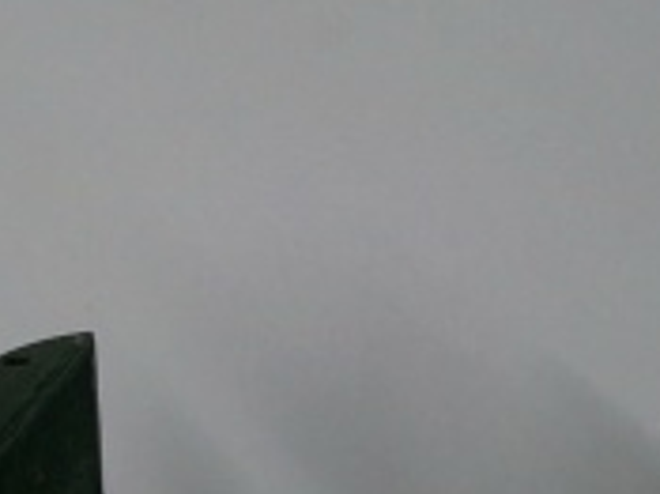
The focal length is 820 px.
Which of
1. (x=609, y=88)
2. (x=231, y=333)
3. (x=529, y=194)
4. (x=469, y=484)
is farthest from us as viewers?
(x=609, y=88)

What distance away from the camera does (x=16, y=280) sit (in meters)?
0.17

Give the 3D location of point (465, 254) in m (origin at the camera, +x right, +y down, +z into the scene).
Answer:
(0.027, 0.002, 0.167)

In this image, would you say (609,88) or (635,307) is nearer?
(635,307)

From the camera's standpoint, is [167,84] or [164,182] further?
[167,84]

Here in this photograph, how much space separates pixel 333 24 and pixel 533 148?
0.07 metres

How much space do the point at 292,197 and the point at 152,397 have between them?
0.06m

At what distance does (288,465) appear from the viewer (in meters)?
0.14

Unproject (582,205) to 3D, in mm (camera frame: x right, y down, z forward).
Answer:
(53, -8, 175)

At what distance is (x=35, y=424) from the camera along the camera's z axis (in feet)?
0.25

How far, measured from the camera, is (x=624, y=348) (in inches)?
5.96

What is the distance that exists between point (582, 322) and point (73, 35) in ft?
0.49

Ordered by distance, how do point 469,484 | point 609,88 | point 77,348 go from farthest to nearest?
point 609,88 > point 469,484 > point 77,348

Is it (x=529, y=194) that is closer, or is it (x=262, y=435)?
(x=262, y=435)

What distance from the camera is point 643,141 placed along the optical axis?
18.7cm

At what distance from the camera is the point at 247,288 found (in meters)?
0.16

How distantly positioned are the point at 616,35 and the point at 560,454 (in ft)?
0.39

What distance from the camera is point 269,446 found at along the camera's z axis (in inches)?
5.52

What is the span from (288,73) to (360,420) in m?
0.10

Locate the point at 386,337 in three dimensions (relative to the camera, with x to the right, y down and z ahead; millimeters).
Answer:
(11, 17, 155)

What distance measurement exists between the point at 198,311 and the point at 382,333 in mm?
36

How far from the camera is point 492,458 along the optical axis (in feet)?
0.45

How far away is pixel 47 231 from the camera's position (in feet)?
0.58
